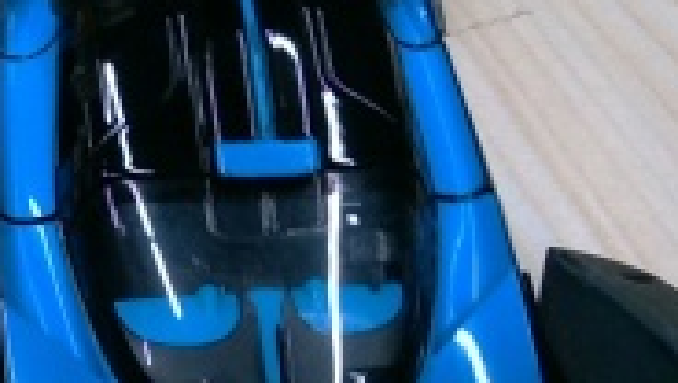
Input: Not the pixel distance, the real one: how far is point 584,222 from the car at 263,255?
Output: The real-world distance between point 584,222 and the car at 263,255 is approximately 76 millimeters.
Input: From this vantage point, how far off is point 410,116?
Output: The depth of point 410,116 is 92 millimeters.
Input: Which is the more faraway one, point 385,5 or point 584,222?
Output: From the camera's viewpoint, the farther of point 385,5 and point 584,222 is point 584,222.
